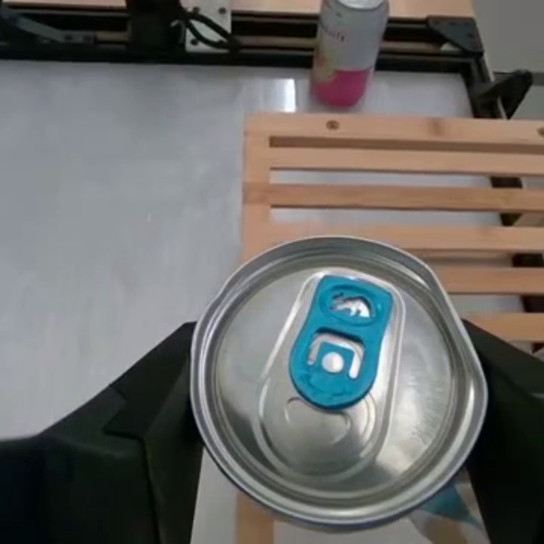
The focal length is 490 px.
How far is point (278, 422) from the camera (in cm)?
8.6
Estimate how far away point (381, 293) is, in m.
0.094
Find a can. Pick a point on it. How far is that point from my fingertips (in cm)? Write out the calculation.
Where the fingertips would meet: at (324, 356), depth: about 10.9 cm
Can: at (340, 383), depth: about 8.6 cm
Forward = object depth - fingertip depth = 8.6 - 10.9 = -2.3 cm
Right of the fingertips: about 0.1 cm
Down from the fingertips: about 0.1 cm
Distance = sqrt(forward^2 + right^2 + down^2) = sqrt((-2.3)^2 + 0.1^2 + 0.1^2) = 2.3 cm
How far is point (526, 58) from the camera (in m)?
1.772
